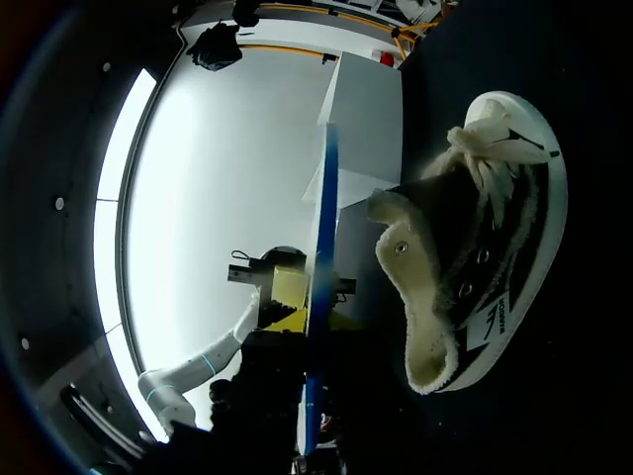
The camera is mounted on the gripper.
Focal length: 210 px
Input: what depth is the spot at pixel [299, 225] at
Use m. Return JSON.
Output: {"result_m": 1.54}
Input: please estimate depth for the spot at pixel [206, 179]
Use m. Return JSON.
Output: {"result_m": 1.39}
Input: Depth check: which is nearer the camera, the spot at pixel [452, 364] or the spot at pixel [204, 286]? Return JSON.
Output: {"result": "spot at pixel [452, 364]"}
